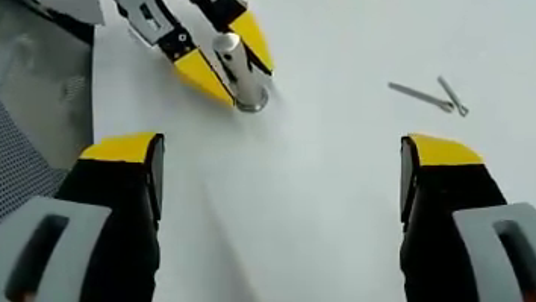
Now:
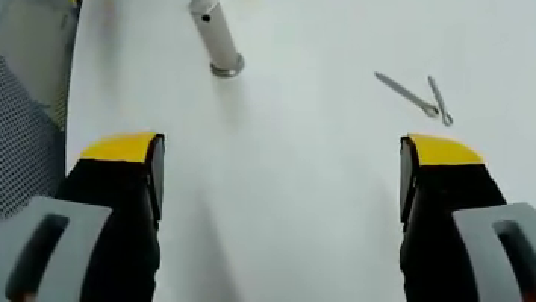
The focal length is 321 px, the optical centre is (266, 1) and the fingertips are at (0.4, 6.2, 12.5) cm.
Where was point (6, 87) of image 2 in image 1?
[24, 151]
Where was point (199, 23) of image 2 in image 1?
[222, 62]
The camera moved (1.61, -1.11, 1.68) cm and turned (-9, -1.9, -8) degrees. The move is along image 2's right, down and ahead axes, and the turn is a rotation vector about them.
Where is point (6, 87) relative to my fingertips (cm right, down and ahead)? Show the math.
Match in image 1: (24, 151)
Lens distortion: too large to triangulate
Estimated depth ≈ 20.7 cm
Right of the camera ≈ -23.1 cm
Down from the camera ≈ 7.7 cm
Offset = (right, down, depth) − fingertips = (-23.1, 7.7, 20.7) − (0.4, 6.2, 12.5) = (-23.5, 1.5, 8.2) cm
Is that point where the fingertips would close? no
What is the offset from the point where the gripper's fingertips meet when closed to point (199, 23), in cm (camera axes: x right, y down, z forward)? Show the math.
Match in image 1: (222, 62)
Lens distortion: small
Corrected for the turn = (222, 62) rotated by (9, 1.9, 8) degrees = (229, 5)
Parallax in x = 229 − 199 = 30 px
Pixels from centre = 229 − 266 = -37 px
Depth = (focal length × move right − pixels from centre × move ahead) ÷ parallax = (321 × 1.61 − (-37) × 1.68) ÷ 30 = (516.81 − (-62.16)) ÷ 30 = 578.97 ÷ 30 = 19.3 cm
Right of the camera = (x − centre x) × depth ÷ focal length = (199 − 266) × 19.3 ÷ 321 = -4.0 cm
Down from the camera = (y − centre y) × depth ÷ focal length = (23 − 1) × 19.3 ÷ 321 = 1.3 cm
Offset = (right, down, depth) − fingertips = (-4.0, 1.3, 19.3) − (0.4, 6.2, 12.5) = (-4.4, -4.9, 6.8) cm
Is that point where the fingertips would close? no
